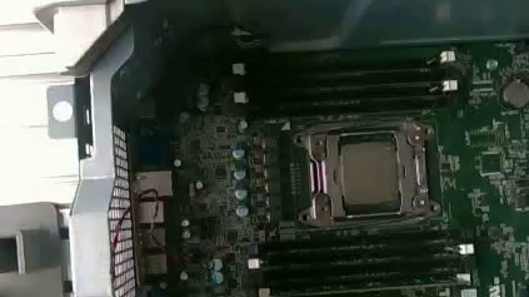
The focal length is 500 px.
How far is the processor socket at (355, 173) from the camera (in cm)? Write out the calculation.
Real size ≈ 8.3 cm
Opposite edges: (310, 176), (425, 169)
Apparent size = √((425 - 310)² + (176 - 169)²) = 115 px
Depth = focal length × real size / apparent size = 500 × 8.3 / 115 = 36.1 cm
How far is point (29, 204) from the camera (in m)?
0.367
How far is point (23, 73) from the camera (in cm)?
37.6
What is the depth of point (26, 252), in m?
0.333
